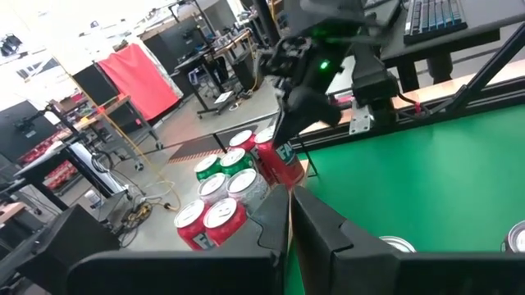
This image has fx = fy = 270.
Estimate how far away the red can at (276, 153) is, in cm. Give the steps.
Physical size ≈ 13.0 cm
Endpoints: (260, 132), (299, 181)
Size in the image = √((299 − 260)² + (181 − 132)²) = 63 px
Depth = focal length × physical size ÷ size in the image = 270 × 13.0 ÷ 63 = 55.7 cm
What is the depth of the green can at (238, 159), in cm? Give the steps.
Physical size ≈ 5.6 cm
Endpoints: (221, 167), (249, 155)
Size in the image = √((249 − 221)² + (167 − 155)²) = 30 px
Depth = focal length × physical size ÷ size in the image = 270 × 5.6 ÷ 30 = 50.4 cm
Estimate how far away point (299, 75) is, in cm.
34.6
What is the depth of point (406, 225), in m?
0.416
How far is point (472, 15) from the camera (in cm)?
75.5
